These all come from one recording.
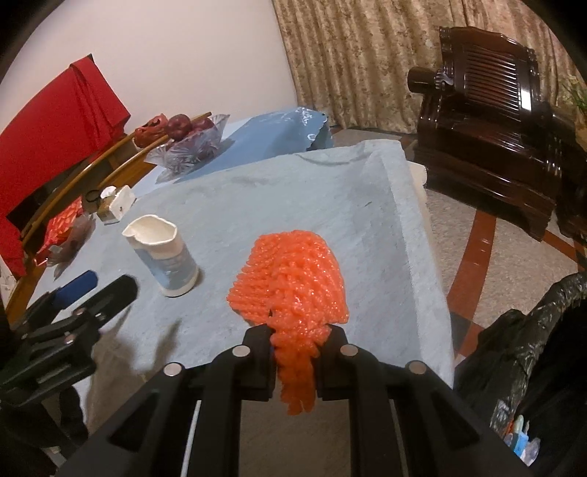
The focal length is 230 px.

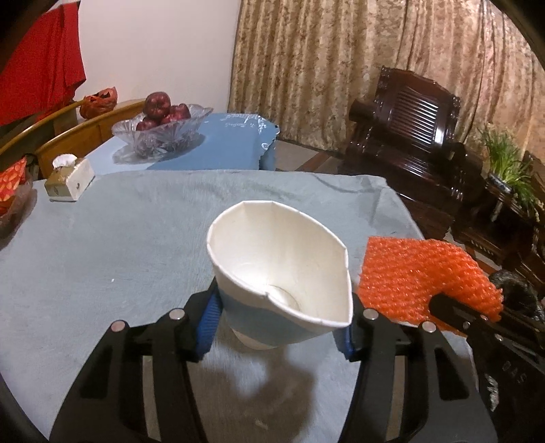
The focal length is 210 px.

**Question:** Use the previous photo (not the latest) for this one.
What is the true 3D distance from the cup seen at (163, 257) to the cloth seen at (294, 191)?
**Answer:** 16.9 cm

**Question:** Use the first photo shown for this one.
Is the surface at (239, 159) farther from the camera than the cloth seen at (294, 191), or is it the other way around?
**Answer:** the surface at (239, 159)

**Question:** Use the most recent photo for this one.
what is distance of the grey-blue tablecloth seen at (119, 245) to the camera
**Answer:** 21.4 cm

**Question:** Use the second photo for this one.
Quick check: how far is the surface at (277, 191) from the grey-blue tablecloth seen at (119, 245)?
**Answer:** 23.4 cm

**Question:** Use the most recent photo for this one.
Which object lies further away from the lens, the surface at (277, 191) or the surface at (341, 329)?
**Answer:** the surface at (277, 191)

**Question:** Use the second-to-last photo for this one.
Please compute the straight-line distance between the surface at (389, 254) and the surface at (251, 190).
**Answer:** 20.8 cm

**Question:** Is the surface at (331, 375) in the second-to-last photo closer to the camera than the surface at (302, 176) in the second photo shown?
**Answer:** yep

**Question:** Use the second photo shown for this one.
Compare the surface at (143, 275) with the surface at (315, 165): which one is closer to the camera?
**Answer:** the surface at (143, 275)

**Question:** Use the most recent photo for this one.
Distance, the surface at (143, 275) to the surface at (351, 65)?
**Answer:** 205.0 cm

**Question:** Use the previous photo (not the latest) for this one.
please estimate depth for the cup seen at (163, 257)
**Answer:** 16.6 cm

